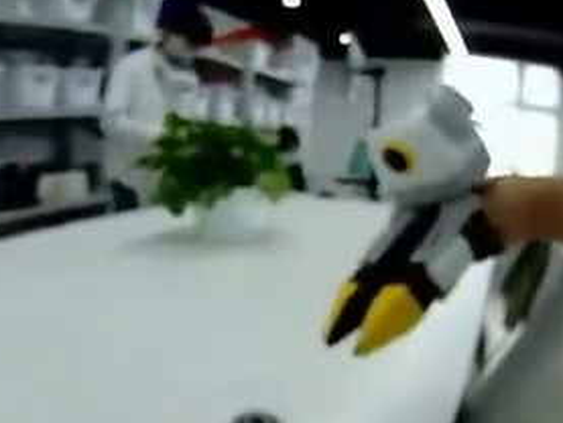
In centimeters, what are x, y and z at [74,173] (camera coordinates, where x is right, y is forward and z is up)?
(-126.2, 246.9, 29.3)

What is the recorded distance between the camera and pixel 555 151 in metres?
4.251

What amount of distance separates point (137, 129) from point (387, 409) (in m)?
1.533

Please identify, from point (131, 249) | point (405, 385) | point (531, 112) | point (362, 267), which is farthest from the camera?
point (531, 112)

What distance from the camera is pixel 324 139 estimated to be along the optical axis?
206.36 inches

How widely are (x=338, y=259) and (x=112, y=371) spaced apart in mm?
558

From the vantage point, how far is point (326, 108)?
522.3 centimetres

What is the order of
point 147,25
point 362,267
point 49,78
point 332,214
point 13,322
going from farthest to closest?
point 147,25
point 49,78
point 332,214
point 13,322
point 362,267

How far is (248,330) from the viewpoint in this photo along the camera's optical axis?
500 mm

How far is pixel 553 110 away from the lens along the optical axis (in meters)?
4.261

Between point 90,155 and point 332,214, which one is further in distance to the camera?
point 90,155

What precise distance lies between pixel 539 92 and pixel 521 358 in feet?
16.985

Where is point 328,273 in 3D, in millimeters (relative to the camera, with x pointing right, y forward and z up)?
(83, 758, -109)

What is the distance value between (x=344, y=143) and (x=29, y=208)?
3785 millimetres

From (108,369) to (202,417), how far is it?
131 millimetres

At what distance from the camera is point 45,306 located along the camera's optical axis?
559 millimetres

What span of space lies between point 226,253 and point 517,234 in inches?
25.83

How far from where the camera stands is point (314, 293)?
0.646 metres

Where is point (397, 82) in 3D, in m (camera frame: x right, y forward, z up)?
(1.418, 5.171, 1.682)

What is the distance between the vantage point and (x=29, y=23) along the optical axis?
6.198 ft

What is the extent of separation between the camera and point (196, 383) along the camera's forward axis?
375mm

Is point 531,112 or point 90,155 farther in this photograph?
point 531,112

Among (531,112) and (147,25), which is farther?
(531,112)
